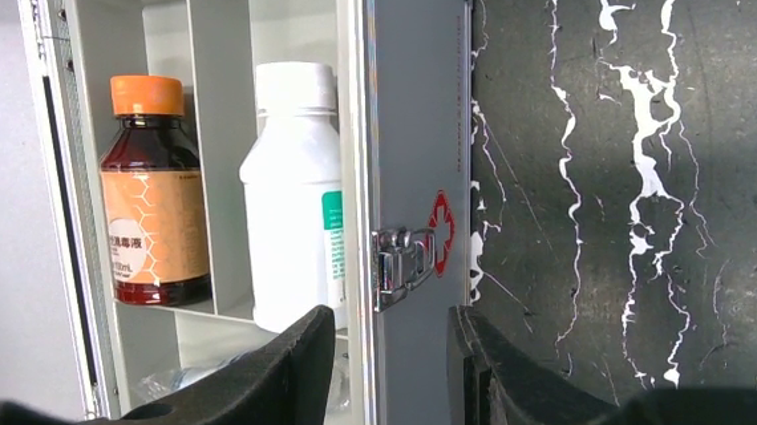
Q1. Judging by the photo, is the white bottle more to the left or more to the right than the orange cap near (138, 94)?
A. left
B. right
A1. B

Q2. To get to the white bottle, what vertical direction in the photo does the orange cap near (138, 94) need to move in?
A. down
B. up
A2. A

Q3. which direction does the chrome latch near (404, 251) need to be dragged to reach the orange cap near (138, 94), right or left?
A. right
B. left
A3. B

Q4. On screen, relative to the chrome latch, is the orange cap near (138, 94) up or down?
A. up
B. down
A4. A

